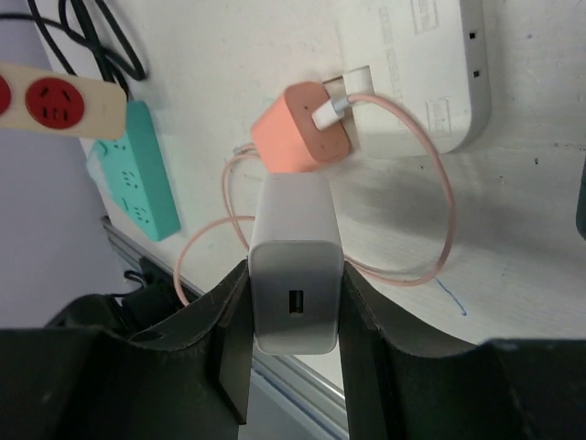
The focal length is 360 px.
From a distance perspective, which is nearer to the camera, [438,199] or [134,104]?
[438,199]

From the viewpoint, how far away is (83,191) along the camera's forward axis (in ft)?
2.208

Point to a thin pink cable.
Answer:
(450, 219)

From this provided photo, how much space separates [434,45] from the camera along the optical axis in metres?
0.125

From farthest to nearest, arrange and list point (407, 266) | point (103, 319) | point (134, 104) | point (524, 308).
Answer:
point (103, 319) → point (134, 104) → point (407, 266) → point (524, 308)

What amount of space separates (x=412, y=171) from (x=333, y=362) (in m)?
0.183

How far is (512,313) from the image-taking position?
0.159m

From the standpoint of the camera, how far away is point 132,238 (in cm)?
61.6

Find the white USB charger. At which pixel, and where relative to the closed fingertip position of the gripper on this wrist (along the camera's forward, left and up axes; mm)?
(295, 242), offset (-35, 0, 13)

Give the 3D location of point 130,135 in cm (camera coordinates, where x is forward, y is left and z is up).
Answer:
(35.0, 16.6, 8.8)

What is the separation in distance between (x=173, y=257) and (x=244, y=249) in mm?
202

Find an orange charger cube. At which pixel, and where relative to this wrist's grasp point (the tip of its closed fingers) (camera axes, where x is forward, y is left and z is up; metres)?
[302, 128], offset (0.023, -0.002, 0.064)

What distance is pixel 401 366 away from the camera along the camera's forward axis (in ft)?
0.174

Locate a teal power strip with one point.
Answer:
[147, 169]

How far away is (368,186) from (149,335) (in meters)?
0.143

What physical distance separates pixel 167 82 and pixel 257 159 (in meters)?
0.128

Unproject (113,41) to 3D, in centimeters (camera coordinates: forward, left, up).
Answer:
(35.5, 18.7, 18.3)

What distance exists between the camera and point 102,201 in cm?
70.2

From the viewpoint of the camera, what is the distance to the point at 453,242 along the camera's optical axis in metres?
0.167

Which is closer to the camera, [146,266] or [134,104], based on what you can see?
[134,104]

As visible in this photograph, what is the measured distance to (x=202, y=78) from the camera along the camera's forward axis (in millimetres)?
266

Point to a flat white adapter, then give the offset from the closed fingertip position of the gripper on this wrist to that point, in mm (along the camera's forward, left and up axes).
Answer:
(444,64), offset (-24, -52, 74)
